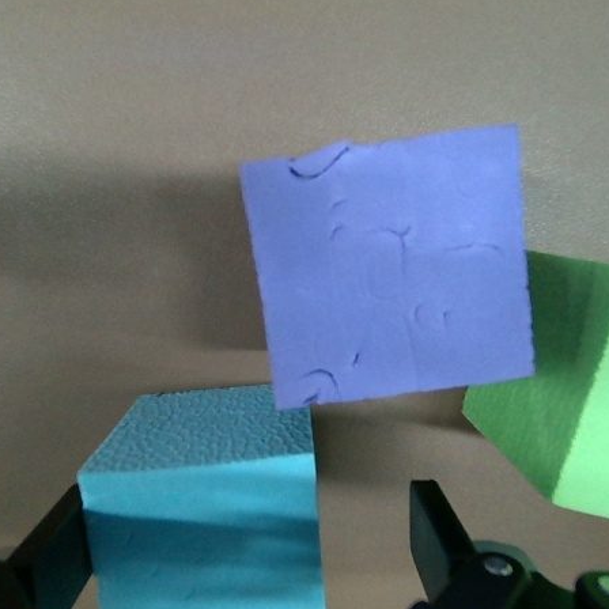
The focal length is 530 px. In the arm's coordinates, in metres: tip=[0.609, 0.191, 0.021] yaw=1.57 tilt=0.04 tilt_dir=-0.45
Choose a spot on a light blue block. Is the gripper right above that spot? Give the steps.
Light blue block: at (199, 487)
Going straight down, the gripper lands at: (256, 490)
Offset right in the picture ≈ -0.011 m
Offset up in the picture ≈ 0.019 m
Picture right, in the arm's axes = (cos(yaw), sin(yaw)) = (cos(1.57), sin(1.57)) = (0.001, 1.000)
Picture up, in the arm's axes = (-sin(yaw), cos(yaw)) = (-1.000, 0.001)
Move = offset right * picture right + offset up * picture up = -0.011 * (0.001, 1.000) + 0.019 * (-1.000, 0.001) = (-0.019, -0.011) m
New position = tip + move = (0.609, 0.191) + (-0.019, -0.011) = (0.590, 0.180) m
Length of the move = sqrt((-0.019)^2 + (-0.011)^2) = 0.022 m
Lined up (within 0.02 m)? 0.022 >= 0.02, so no
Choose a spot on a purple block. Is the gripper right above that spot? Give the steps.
Purple block: at (389, 242)
Going straight down, the gripper lands at: (256, 490)
Offset right in the picture ≈ 0.034 m
Offset up in the picture ≈ 0.078 m
Picture right, in the arm's axes = (cos(yaw), sin(yaw)) = (cos(1.57), sin(1.57)) = (0.001, 1.000)
Picture up, in the arm's axes = (-sin(yaw), cos(yaw)) = (-1.000, 0.001)
Move = offset right * picture right + offset up * picture up = 0.034 * (0.001, 1.000) + 0.078 * (-1.000, 0.001) = (-0.078, 0.034) m
New position = tip + move = (0.609, 0.191) + (-0.078, 0.034) = (0.531, 0.225) m
Length of the move = sqrt((-0.078)^2 + 0.034^2) = 0.085 m
Lined up (within 0.02 m)? 0.085 >= 0.02, so no
